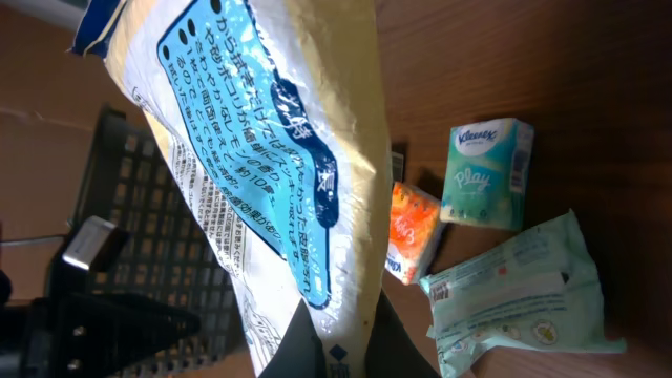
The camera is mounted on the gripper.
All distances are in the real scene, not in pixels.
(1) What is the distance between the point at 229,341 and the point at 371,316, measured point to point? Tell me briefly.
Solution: About 57.4 cm apart.
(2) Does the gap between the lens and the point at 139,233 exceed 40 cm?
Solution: yes
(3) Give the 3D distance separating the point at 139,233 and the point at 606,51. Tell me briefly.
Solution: Looks like 53.7 cm.
